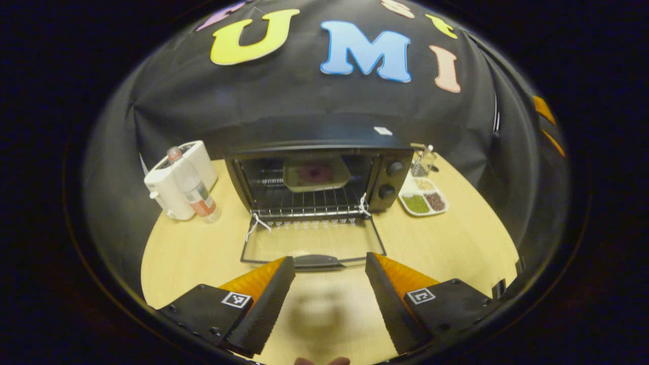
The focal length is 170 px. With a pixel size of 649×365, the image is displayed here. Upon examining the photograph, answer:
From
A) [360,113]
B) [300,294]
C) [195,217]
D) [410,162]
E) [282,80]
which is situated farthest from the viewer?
[360,113]

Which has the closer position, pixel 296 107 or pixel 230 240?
pixel 230 240

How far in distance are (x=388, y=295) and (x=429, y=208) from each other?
398 mm

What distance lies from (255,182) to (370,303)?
38.1 centimetres

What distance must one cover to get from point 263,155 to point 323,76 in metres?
0.435

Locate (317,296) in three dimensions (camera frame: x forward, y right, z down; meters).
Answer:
(0.231, -0.014, 0.230)

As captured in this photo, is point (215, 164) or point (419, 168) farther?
point (215, 164)

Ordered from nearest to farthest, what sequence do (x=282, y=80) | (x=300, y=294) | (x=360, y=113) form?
(x=300, y=294) < (x=282, y=80) < (x=360, y=113)

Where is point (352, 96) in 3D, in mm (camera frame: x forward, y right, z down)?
(502, 99, -369)

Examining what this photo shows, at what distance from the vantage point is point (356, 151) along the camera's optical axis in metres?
0.262

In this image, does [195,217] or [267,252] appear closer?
[267,252]

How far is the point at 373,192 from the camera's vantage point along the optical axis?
33.9cm

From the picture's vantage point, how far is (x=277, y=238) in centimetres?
33.4

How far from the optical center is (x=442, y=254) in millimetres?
278

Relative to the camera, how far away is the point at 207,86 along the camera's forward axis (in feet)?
1.238

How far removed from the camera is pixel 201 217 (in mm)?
362

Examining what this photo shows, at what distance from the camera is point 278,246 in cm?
31.7

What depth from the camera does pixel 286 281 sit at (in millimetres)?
113

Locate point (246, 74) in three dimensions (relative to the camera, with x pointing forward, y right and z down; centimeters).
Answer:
(39.2, -27.6, -44.3)

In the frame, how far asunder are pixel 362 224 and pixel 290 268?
26.5cm

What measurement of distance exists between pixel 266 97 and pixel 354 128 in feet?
1.223

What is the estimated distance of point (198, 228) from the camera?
33.3 cm

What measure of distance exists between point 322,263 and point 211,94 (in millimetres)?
708
